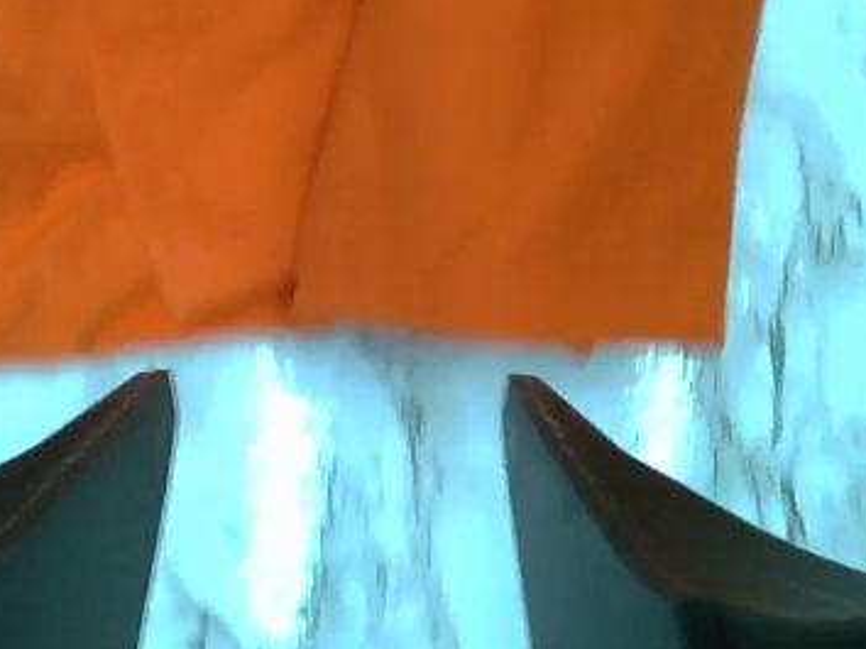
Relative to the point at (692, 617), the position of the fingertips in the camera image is higher.
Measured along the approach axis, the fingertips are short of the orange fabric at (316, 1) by 11.9 centimetres.
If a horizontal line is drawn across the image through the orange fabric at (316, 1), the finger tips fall below it.
